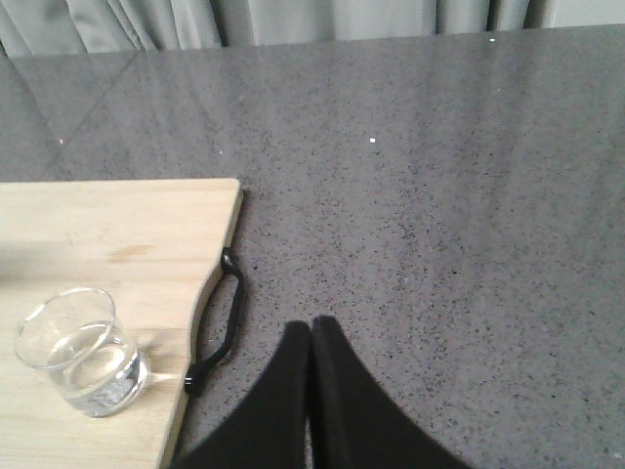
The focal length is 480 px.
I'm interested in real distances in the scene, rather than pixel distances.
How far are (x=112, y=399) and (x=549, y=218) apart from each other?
1.082ft

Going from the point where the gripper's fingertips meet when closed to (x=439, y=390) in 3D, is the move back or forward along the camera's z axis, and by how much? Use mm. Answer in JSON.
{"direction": "forward", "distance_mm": 165}

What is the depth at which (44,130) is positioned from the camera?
538 mm

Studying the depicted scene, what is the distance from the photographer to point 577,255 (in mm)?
347

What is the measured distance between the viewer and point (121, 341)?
0.27 meters

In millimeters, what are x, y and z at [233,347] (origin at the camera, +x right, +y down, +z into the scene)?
(-54, 81, 314)

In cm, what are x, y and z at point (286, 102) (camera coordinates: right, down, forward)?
(-3.4, -13.8, 54.3)

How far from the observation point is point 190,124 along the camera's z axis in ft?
1.72

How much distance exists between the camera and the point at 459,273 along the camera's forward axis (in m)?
0.34

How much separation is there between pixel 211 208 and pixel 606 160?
0.34 meters

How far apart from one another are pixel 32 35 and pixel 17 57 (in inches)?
2.01

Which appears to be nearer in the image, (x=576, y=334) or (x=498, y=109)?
(x=576, y=334)

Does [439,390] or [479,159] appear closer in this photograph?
[439,390]

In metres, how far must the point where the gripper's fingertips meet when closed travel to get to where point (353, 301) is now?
0.22

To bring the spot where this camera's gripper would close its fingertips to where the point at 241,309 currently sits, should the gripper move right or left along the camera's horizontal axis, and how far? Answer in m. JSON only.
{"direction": "left", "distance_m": 0.053}

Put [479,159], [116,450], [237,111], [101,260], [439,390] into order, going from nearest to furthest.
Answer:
1. [116,450]
2. [439,390]
3. [101,260]
4. [479,159]
5. [237,111]

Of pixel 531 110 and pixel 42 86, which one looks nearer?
pixel 531 110

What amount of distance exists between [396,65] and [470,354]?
0.40m

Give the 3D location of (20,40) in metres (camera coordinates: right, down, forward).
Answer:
(-0.423, -0.262, 0.688)

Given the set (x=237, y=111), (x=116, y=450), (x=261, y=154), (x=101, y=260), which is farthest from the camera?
(x=237, y=111)

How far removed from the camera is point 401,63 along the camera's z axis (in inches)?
23.28

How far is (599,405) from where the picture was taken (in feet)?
0.88

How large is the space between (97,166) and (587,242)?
0.44 m

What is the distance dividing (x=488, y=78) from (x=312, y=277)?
0.34 metres

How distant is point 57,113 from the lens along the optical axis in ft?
1.85

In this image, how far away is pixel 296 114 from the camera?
52.2 centimetres

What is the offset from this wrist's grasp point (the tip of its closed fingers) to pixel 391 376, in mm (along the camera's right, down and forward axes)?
(45, 61, 173)
